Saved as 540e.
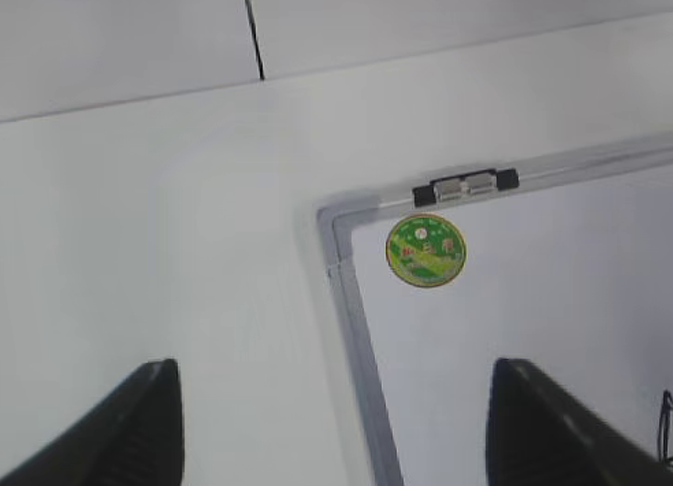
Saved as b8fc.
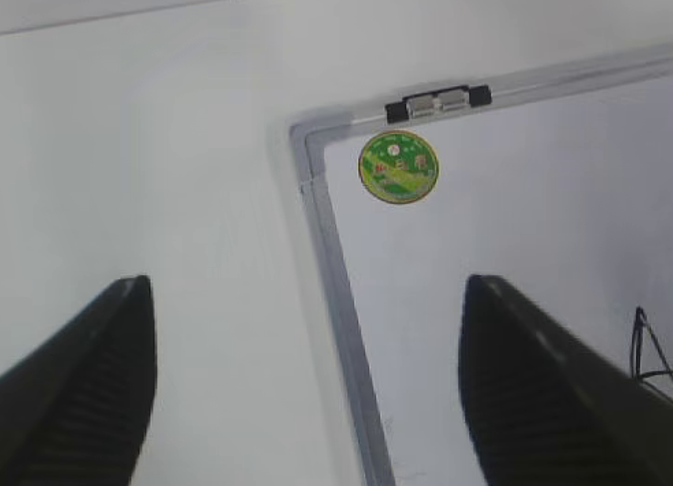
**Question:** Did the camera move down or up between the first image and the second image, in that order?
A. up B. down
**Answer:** B. down

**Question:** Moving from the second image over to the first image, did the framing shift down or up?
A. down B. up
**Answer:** B. up

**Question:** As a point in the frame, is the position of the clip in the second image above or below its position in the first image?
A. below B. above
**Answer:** B. above

